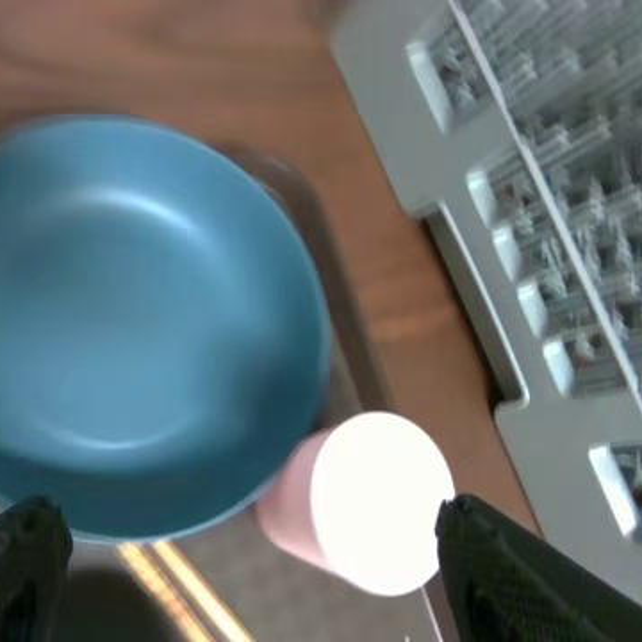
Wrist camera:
[request] Gripper's leading side when heading for the pink cup, camera view: left or right?
[reply] Right
[request] Relative to the gripper in the camera image, which side does the pink cup occupy, right or left?
[reply] Right
